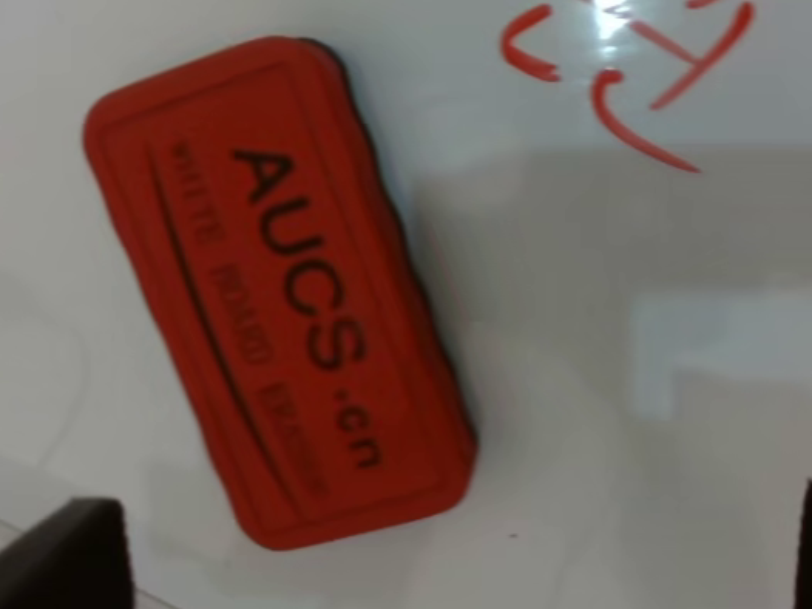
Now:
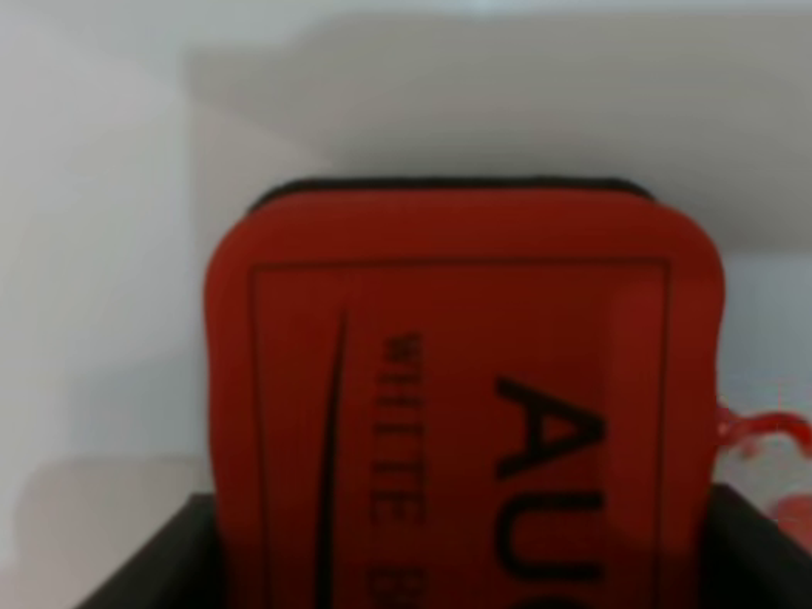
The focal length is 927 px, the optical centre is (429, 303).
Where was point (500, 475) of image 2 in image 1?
moved
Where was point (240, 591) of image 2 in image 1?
on the gripper
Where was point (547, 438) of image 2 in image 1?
moved
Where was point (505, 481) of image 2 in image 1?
moved
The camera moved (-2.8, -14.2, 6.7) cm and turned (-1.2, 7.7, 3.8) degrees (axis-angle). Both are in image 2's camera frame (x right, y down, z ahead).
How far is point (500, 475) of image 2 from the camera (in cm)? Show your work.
In image 1: it moved, so can't triangulate
Depth ≈ 9.0 cm
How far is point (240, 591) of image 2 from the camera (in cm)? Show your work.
In image 1: it moves with the camera, so can't triangulate
Depth ≈ 9.1 cm
